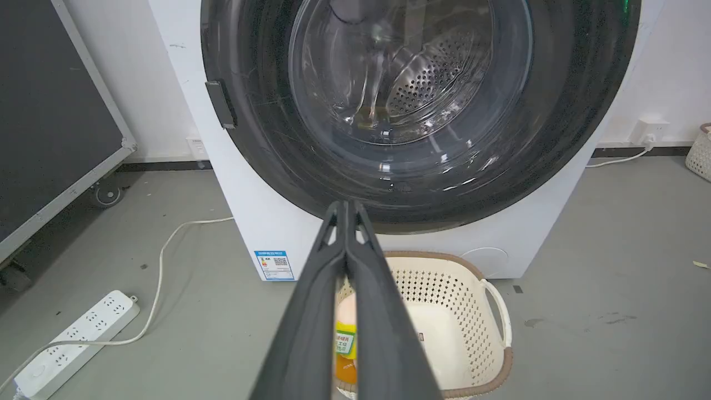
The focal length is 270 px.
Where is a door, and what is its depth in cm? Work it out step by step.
Pixel: (555, 111)
Endpoints: (219, 117), (602, 117)
Apparent size = 602 - 219 = 383 px
Actual size ~ 47.5 cm
Depth = focal length * actual size / apparent size = 270 * 47.5 / 383 = 33.5 cm
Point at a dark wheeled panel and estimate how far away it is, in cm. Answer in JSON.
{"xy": [50, 121], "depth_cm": 71.6}
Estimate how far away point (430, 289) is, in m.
0.575
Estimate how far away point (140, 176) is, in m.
1.144
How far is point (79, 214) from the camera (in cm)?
97.5
